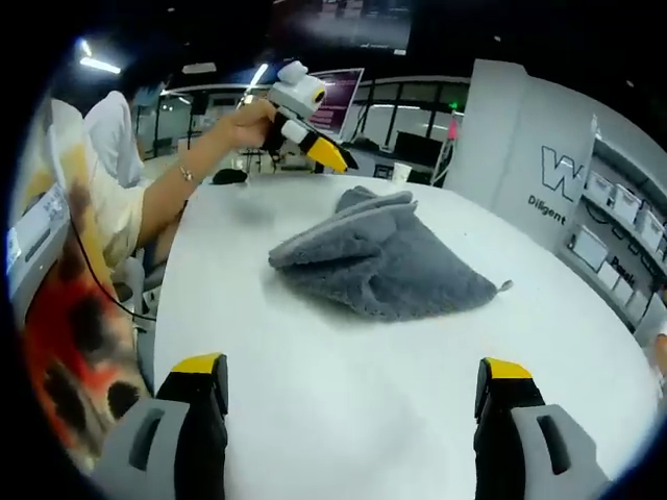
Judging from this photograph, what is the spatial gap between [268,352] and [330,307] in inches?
3.14

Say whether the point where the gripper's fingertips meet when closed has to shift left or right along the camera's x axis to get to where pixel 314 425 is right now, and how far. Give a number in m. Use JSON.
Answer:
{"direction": "left", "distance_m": 0.032}

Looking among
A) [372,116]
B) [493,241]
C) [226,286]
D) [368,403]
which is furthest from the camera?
[372,116]

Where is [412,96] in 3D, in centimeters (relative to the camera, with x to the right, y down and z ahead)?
(126.9, -311.0, 320.1)

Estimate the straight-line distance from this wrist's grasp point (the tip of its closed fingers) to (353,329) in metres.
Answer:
0.072

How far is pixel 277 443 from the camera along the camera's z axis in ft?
0.324

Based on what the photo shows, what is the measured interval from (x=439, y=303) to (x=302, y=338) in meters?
0.160

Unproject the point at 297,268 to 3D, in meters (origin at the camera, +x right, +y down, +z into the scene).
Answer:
(-0.052, 0.010, 0.234)

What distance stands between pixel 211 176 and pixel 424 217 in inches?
24.51

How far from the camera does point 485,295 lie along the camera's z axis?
0.862ft

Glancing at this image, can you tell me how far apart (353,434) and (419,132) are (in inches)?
167.08

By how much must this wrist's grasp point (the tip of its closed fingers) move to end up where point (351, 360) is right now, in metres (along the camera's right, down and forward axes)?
(-0.006, 0.029, 0.041)

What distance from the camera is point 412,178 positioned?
2477 millimetres

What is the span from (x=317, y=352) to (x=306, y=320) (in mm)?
36

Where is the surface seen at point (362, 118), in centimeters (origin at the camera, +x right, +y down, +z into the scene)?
(39.5, -335.8, 444.3)

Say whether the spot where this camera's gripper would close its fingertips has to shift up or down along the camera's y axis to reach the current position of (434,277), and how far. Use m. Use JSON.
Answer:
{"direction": "up", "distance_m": 0.032}

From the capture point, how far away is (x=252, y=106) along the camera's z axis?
230mm

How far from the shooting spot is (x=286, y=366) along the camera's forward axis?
0.153 metres

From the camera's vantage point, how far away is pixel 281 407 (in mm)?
122

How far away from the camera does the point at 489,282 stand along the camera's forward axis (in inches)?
10.86

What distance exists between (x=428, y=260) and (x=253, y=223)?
0.275 meters

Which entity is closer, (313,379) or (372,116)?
(313,379)

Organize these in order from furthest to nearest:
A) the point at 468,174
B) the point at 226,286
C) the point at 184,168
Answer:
the point at 468,174 > the point at 184,168 > the point at 226,286

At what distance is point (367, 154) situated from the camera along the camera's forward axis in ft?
6.924

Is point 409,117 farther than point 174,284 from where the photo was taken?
Yes

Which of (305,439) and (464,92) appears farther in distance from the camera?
(464,92)

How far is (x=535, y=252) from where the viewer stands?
1.886 ft
